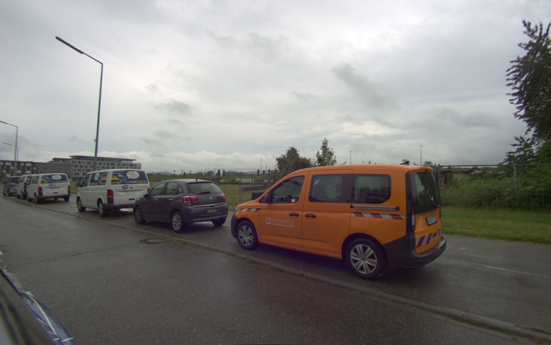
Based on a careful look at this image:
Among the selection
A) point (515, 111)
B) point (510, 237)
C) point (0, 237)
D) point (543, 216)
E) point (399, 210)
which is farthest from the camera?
point (515, 111)

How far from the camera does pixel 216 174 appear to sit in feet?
62.6

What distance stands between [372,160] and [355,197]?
0.78 meters

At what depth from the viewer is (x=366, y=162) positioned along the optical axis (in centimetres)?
461

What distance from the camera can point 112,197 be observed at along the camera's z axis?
38.3 ft

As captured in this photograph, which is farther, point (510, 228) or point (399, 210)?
point (510, 228)

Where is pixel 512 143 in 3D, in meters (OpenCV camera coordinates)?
(16.12, -1.84, 19.13)

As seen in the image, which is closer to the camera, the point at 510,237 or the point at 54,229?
the point at 510,237

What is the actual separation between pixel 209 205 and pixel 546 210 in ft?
46.9

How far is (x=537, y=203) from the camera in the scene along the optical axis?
1292 cm

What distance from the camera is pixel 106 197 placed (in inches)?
460

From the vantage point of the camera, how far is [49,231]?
8698mm

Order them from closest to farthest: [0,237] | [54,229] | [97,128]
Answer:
[0,237] → [54,229] → [97,128]

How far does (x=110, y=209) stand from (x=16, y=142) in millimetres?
37097

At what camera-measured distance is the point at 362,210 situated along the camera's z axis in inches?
175

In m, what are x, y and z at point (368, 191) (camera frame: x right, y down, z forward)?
(1.50, 0.29, 4.43)

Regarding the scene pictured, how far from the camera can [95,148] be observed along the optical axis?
56.0 feet

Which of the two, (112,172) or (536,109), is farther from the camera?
(536,109)

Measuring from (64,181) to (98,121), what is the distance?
20.1ft

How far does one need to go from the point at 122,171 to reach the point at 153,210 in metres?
4.04

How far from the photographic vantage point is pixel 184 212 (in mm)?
8045

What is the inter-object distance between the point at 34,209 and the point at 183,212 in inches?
569

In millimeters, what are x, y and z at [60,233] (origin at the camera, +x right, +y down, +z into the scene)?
(-6035, 1716, 8208)
